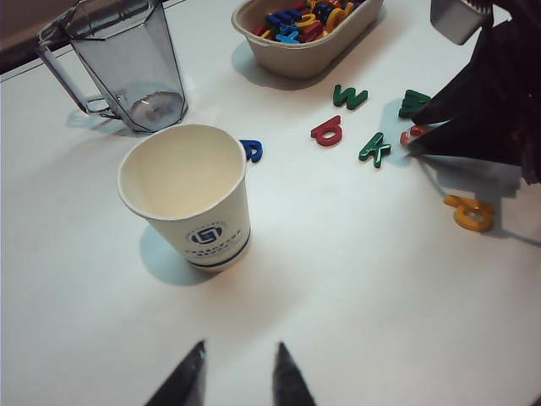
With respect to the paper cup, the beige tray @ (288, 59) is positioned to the right in the frame.
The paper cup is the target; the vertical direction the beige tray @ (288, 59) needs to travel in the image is down.
